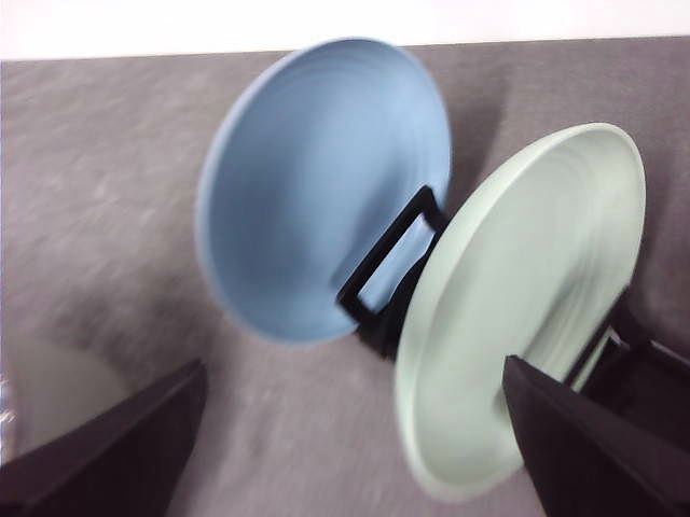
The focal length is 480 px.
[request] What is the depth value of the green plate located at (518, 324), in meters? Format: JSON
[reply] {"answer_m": 0.291}
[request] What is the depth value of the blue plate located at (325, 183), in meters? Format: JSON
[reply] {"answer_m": 0.334}
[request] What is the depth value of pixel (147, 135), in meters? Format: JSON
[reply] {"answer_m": 0.573}
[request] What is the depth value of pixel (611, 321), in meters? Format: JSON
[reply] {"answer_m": 0.277}
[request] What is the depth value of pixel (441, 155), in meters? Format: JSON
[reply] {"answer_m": 0.362}
